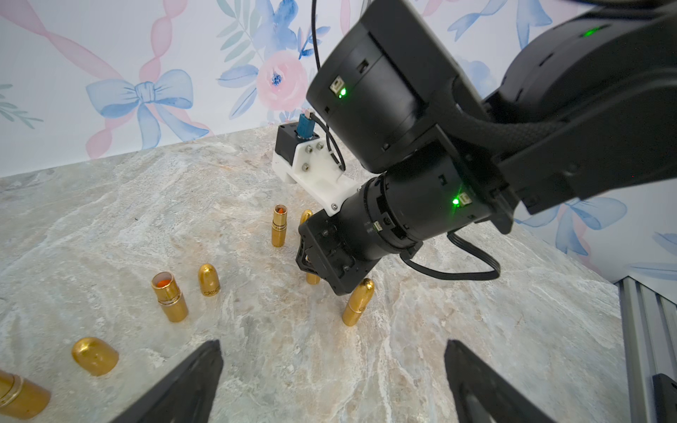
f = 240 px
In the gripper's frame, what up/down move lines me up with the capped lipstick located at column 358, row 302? down 9.8 cm
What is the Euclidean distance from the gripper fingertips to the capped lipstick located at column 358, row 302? 15.5 cm
